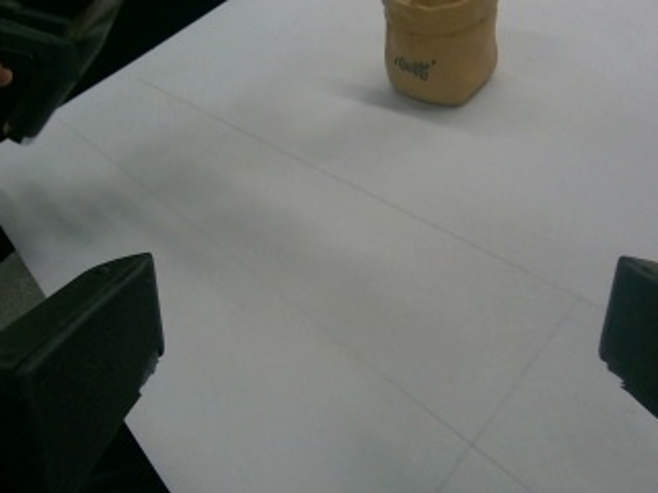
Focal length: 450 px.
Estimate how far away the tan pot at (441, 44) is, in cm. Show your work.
Real span ≈ 8.0 cm
Edge pixels: (385, 52), (496, 52)
Span in pixels = 496 - 385 = 111 px
Depth = focal length · real span / span in pixels = 450 · 8.0 / 111 = 32.4 cm
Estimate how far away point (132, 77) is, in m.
0.52
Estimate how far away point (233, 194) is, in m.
0.34
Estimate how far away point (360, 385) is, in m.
0.23
